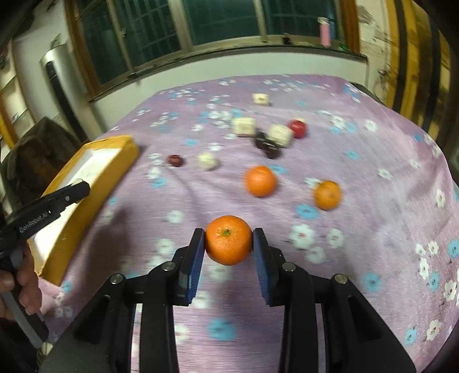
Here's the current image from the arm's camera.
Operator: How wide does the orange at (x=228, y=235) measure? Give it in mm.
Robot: 28 mm
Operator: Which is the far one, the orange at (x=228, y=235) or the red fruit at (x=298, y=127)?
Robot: the red fruit
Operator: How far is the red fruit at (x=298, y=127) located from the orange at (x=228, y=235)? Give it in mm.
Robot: 206 mm
